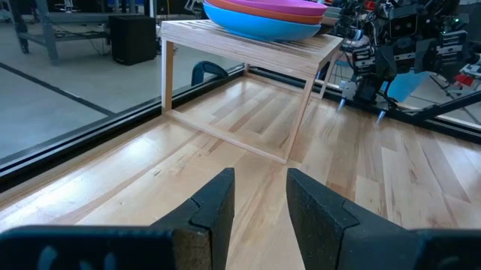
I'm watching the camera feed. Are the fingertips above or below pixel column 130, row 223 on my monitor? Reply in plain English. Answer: In the frame, the fingertips are above pixel column 130, row 223.
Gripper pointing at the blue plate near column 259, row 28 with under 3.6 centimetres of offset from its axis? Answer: no
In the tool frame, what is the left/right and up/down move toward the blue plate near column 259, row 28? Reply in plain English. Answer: The gripper should go 1.3 centimetres to the right and 8.2 centimetres up.
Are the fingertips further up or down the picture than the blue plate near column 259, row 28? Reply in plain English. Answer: In the picture, the fingertips appear further down.
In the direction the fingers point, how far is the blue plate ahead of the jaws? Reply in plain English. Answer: Around 27.1 centimetres to go.
